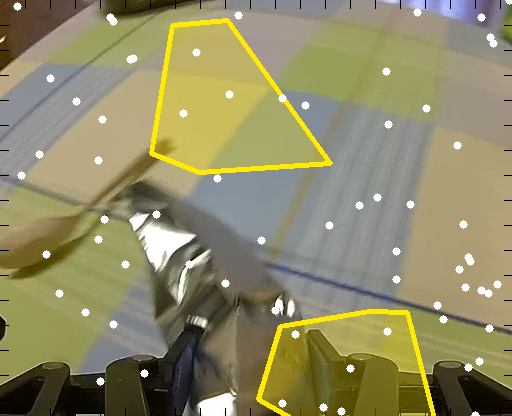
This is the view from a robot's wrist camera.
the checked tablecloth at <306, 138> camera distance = 0.303 metres
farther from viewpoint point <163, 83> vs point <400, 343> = point <163, 83>
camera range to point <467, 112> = 0.327 metres
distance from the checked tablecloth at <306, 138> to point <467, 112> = 0.159 metres
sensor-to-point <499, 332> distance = 0.193 metres
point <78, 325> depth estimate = 0.207 metres
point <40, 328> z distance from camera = 0.206 metres
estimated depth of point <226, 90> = 0.352 metres
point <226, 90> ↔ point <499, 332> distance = 0.287 metres
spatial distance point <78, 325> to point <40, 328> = 0.026 metres
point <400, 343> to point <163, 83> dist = 0.303 metres
